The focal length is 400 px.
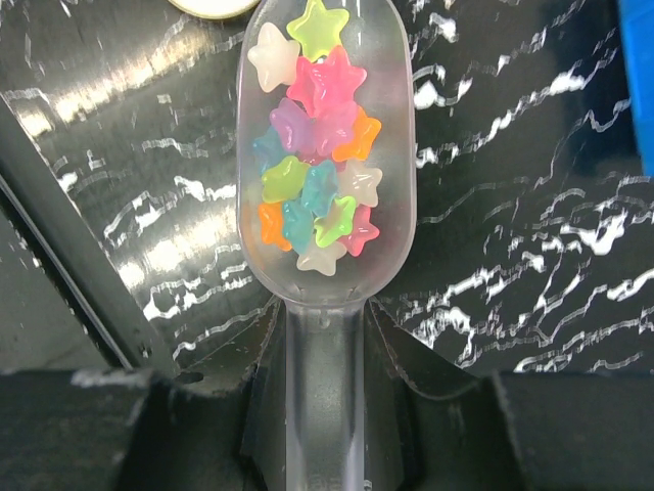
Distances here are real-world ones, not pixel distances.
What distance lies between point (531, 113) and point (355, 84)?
0.785 feet

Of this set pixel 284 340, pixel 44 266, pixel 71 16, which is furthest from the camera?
pixel 44 266

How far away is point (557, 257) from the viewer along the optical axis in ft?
1.057

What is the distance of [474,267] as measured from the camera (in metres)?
0.315

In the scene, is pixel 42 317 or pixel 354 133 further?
pixel 42 317

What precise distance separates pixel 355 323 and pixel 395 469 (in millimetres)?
57

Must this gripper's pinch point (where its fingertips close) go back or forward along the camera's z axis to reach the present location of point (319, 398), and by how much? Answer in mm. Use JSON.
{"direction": "back", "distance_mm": 30}

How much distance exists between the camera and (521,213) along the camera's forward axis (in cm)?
31.2

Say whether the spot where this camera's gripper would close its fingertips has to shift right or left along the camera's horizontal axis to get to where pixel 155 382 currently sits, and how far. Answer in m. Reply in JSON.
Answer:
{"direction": "left", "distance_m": 0.016}

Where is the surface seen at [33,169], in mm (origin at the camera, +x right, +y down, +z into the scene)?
(-201, -54, 268)

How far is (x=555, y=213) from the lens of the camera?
31.5 centimetres

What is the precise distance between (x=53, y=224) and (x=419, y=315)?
0.905ft

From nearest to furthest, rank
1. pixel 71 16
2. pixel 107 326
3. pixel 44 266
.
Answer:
pixel 71 16 < pixel 44 266 < pixel 107 326

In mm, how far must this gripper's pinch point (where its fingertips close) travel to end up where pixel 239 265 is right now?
158

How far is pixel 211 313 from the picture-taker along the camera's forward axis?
29.7 centimetres

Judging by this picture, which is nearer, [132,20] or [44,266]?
[132,20]

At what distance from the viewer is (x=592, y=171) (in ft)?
1.025

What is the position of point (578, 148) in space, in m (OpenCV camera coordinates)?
(0.193, -0.078, 0.308)

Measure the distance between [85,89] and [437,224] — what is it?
0.859 feet

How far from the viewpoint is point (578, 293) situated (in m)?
0.330

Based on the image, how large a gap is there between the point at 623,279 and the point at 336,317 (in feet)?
1.062

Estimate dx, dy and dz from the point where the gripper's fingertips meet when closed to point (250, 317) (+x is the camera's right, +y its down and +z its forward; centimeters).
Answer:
(-5.9, 3.2, 15.2)

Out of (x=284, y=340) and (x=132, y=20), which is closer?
(x=284, y=340)

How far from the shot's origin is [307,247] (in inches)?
4.59

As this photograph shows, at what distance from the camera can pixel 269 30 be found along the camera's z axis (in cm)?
11.7

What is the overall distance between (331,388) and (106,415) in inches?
3.70

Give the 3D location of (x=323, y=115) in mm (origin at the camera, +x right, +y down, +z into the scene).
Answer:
(-2, -39, 115)
